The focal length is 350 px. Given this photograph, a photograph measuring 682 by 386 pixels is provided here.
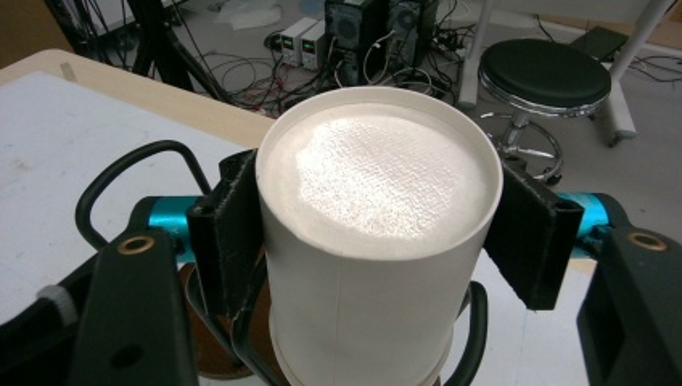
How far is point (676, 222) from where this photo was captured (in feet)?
3.661

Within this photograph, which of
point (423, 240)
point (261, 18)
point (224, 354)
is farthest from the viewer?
point (261, 18)

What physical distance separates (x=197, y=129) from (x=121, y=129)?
82 mm

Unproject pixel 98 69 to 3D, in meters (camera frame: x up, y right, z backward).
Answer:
(0.186, -0.362, -0.520)

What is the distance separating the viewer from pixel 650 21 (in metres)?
1.264

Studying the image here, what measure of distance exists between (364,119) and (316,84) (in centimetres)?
160.9

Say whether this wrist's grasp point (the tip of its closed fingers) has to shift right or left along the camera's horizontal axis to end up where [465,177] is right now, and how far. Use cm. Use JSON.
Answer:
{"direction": "right", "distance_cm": 2.2}

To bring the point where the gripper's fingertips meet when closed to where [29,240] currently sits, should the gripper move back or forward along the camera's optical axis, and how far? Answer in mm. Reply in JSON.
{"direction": "forward", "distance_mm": 190}

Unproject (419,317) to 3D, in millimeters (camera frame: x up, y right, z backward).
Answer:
(-30, 19, -84)

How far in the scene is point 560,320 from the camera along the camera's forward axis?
255 mm

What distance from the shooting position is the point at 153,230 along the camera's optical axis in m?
0.074

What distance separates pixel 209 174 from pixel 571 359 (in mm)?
339

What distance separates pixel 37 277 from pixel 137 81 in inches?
12.70

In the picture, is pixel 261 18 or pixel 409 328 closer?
pixel 409 328

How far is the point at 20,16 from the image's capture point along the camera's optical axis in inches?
55.35

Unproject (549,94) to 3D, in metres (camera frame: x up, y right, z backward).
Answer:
(0.229, 0.482, -0.798)

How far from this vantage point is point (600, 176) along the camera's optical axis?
1.243m

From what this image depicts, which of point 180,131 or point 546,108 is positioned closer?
point 180,131

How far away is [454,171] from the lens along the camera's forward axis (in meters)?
0.089

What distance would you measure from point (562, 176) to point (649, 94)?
2.640 ft

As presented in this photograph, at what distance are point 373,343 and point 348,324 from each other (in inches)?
0.40

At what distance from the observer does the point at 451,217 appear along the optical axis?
0.260 ft

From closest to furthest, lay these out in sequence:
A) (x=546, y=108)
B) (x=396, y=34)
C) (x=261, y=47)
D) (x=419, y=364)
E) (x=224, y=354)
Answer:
(x=419, y=364) → (x=224, y=354) → (x=546, y=108) → (x=396, y=34) → (x=261, y=47)

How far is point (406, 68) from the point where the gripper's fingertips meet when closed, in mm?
1670

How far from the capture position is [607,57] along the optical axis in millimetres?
1575

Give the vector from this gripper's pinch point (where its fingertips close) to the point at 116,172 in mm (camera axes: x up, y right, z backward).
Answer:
(19, -122, -63)

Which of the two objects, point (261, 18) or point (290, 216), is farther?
point (261, 18)
